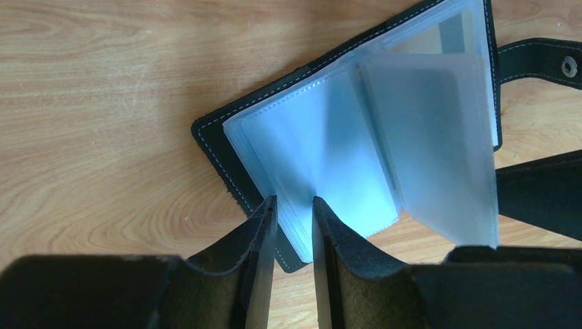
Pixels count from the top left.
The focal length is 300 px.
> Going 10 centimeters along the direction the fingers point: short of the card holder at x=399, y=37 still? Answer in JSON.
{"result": false}
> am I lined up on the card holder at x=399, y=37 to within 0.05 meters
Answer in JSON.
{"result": false}
